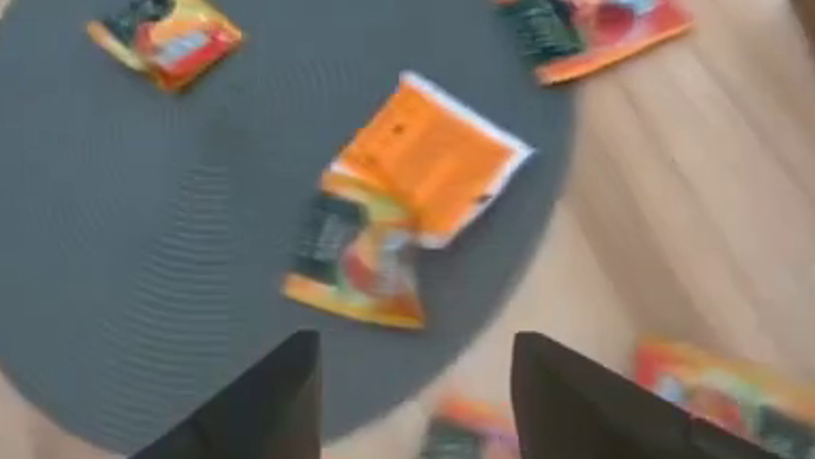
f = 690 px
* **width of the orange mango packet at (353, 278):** 6 cm.
